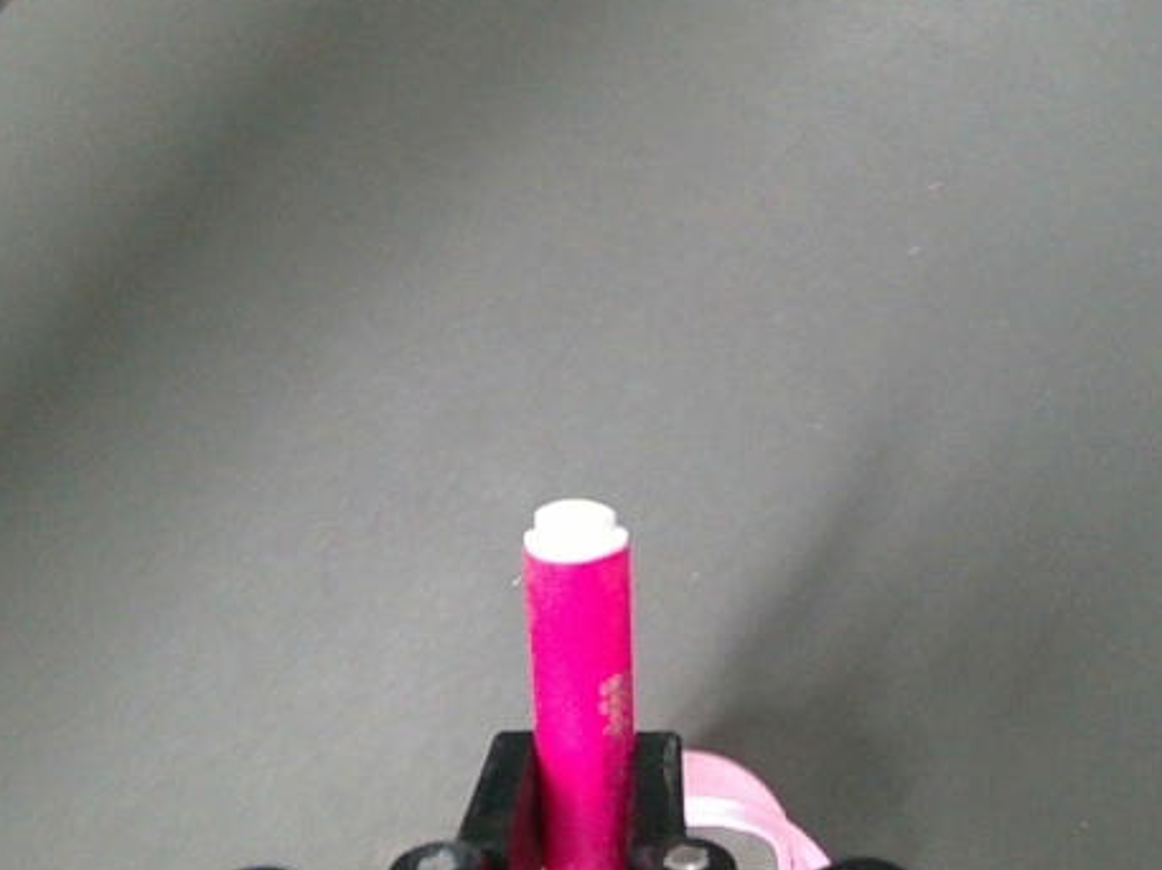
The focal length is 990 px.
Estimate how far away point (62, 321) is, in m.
0.385
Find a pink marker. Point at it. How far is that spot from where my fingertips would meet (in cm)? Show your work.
Where the fingertips would meet: at (589, 834), depth ≈ 16.4 cm
Pink marker: at (578, 563), depth ≈ 14.3 cm
Ahead = object depth - fingertip depth = 14.3 - 16.4 = -2.1 cm
Right of the fingertips ≈ 0.0 cm
Down from the fingertips ≈ -4.7 cm
Distance = √(ahead² + right² + down²) = √((-2.1)² + 0.0² + (-4.7)²) = 5.1 cm
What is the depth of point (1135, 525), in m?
0.369
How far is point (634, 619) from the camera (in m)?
0.366
